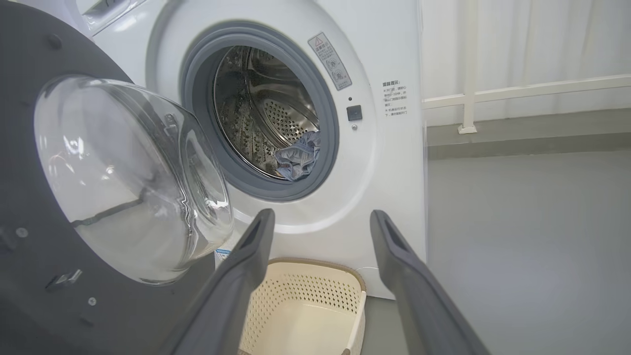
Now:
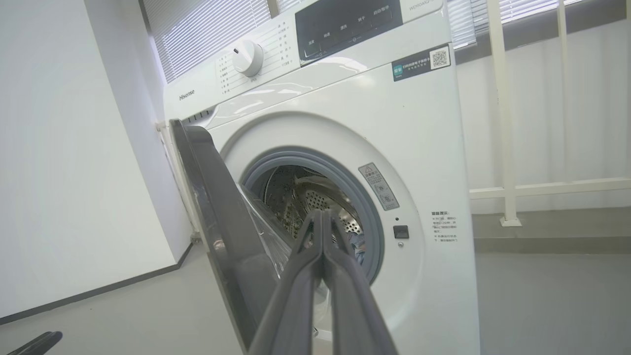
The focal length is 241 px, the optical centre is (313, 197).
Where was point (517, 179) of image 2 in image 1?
[478, 85]
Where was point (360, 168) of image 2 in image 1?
[309, 41]
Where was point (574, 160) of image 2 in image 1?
[533, 63]
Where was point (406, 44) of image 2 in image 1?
out of view
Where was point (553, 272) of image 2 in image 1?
[499, 171]
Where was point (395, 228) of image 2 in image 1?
[348, 109]
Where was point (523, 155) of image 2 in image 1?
[486, 58]
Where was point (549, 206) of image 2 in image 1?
[505, 113]
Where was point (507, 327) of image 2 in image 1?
[453, 217]
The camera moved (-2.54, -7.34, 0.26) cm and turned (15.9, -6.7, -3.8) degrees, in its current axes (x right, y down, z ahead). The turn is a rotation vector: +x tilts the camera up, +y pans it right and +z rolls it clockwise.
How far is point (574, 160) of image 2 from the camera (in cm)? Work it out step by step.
In image 1: (533, 63)
Lens distortion: too large to triangulate
Estimated depth ~ 92.5 cm
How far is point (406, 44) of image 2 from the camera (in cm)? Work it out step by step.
In image 1: out of view, so can't triangulate
Estimated depth ~ 28.2 cm
